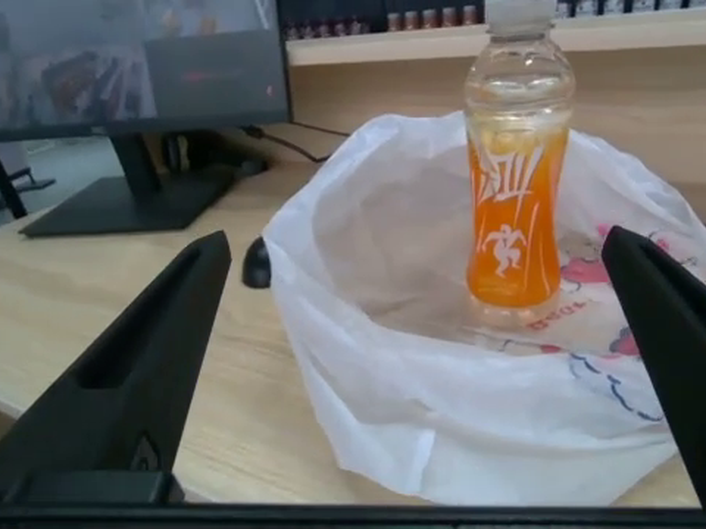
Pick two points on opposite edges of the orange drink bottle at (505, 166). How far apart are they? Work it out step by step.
Physical span ≈ 5.8 cm
Endpoints: (469, 166), (562, 166)
Span in pixels = 562 − 469 = 93 px
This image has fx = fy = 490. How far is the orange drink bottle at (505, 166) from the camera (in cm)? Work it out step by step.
Distance from the camera = focal length × physical span ÷ span in pixels = 490 × 5.8 ÷ 93 = 30.6 cm
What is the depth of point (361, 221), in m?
0.354
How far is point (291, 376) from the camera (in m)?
0.334
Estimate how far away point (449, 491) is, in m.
0.221
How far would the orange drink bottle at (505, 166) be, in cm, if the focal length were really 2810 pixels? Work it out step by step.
Distance from the camera = focal length × physical span ÷ span in pixels = 2810 × 5.8 ÷ 93 = 175.2 cm
